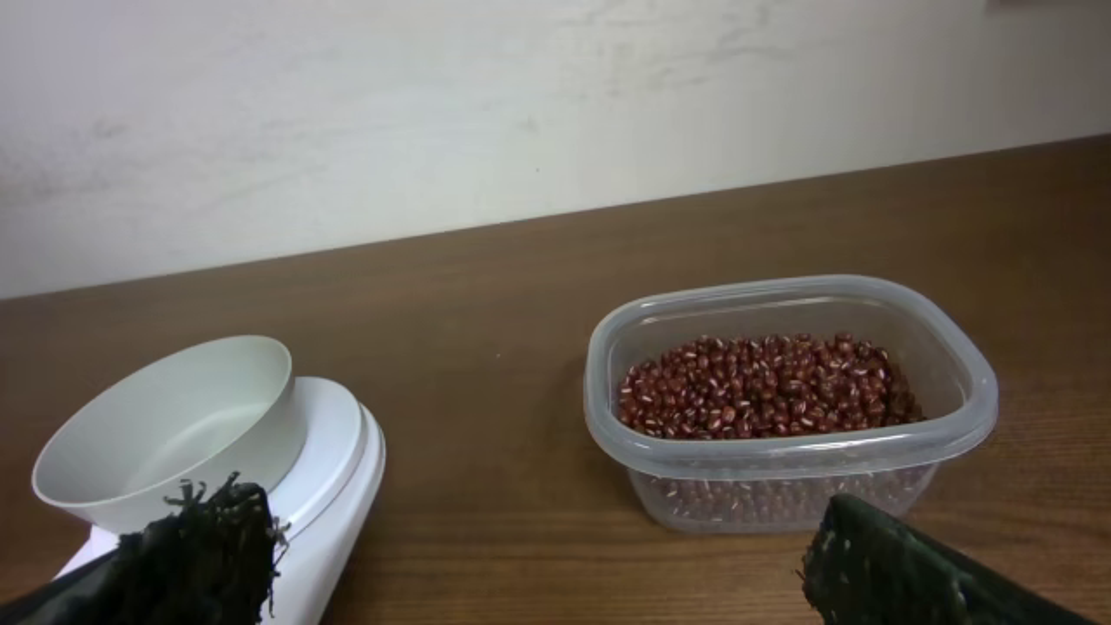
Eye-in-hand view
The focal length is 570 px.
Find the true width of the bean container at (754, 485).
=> approx. 0.156 metres
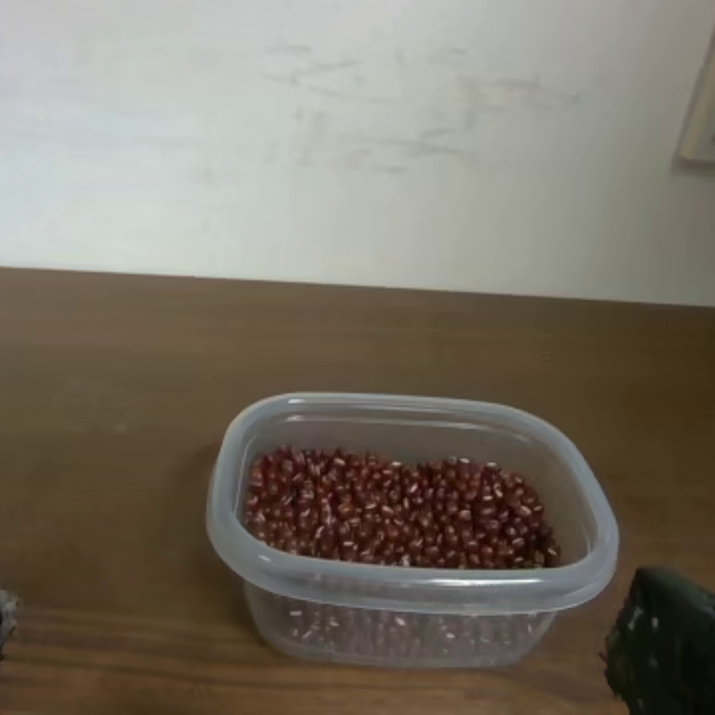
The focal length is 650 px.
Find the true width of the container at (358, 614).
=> approx. 0.155 metres
